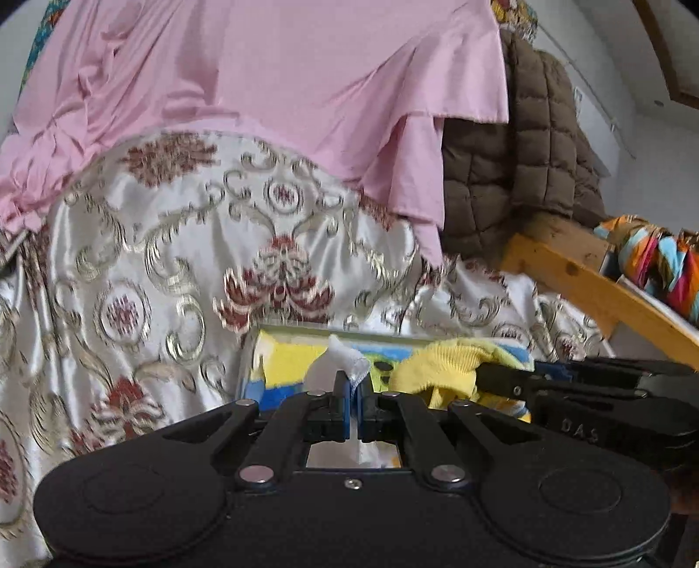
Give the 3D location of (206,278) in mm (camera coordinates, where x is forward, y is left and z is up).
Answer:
(356, 172, 27)

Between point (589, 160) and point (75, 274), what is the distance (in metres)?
1.179

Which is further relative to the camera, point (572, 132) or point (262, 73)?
point (262, 73)

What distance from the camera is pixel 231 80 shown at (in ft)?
1.994

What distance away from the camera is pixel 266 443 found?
0.234ft

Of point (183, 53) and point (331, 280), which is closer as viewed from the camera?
point (331, 280)

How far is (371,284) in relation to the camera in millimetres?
493

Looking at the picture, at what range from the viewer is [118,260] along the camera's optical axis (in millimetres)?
290

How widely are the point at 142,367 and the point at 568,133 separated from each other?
2.777 ft

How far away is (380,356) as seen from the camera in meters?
0.408

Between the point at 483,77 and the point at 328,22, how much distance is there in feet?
1.496

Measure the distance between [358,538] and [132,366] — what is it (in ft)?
0.935

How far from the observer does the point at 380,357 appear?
1.332 ft

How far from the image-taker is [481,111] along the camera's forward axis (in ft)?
1.988

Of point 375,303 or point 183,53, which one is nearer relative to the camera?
point 375,303

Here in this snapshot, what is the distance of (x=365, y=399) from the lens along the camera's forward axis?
116 mm

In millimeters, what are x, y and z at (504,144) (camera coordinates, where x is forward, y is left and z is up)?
(637, -351, 364)
